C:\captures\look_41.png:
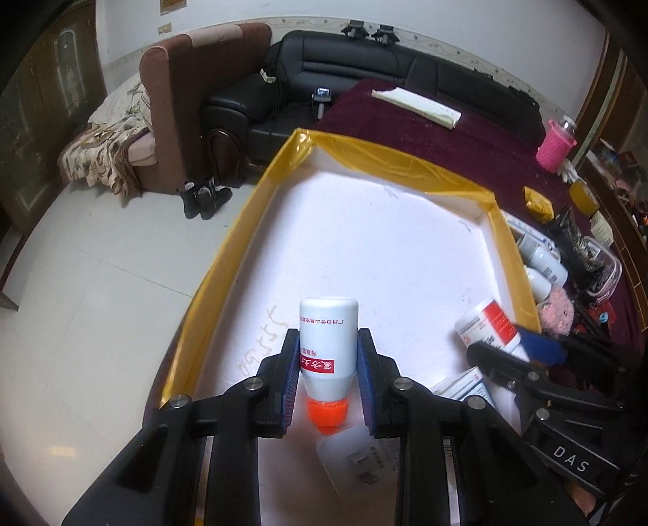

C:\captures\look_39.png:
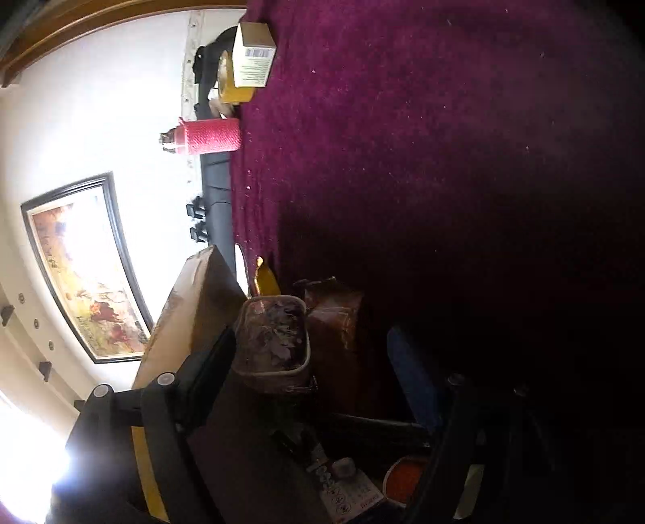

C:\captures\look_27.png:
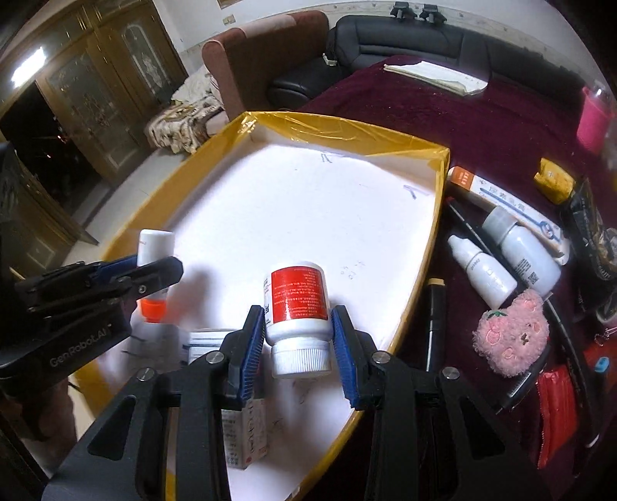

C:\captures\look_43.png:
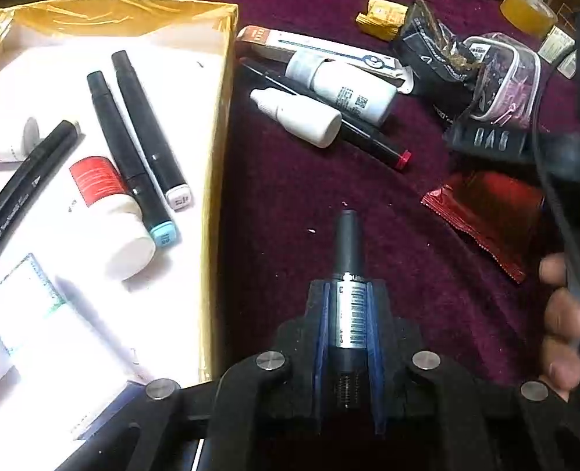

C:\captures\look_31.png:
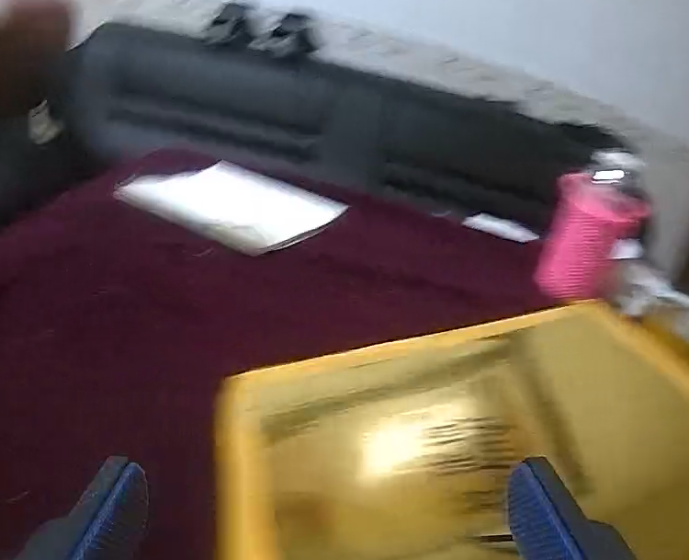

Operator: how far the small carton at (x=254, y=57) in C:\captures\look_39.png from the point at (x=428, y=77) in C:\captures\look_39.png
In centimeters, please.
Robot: 28.2cm
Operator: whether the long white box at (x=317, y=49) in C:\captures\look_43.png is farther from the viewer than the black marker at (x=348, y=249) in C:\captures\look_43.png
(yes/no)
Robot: yes
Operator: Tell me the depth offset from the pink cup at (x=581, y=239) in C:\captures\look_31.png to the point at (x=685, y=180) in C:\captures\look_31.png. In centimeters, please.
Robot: 112.1cm
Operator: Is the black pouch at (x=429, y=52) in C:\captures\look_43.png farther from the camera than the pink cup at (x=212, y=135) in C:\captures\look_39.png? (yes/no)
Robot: no
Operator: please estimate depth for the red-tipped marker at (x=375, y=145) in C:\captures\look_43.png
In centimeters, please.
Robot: 22.2cm
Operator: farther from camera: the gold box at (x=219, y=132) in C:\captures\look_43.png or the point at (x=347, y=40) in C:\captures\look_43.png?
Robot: the point at (x=347, y=40) in C:\captures\look_43.png
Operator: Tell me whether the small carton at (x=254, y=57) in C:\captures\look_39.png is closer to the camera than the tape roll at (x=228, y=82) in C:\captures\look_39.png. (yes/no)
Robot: yes
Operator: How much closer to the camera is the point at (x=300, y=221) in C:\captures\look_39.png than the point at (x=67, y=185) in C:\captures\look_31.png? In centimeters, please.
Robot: 106.4cm
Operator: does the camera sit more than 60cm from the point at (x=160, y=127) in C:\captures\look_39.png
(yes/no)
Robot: yes
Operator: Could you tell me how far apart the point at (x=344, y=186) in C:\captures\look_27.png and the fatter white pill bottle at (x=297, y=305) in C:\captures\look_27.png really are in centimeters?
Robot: 12.3cm
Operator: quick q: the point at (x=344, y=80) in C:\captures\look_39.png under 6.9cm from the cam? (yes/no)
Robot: no
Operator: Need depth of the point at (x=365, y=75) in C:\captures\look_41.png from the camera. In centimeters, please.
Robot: 103.9cm
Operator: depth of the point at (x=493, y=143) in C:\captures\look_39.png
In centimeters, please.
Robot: 6.5cm
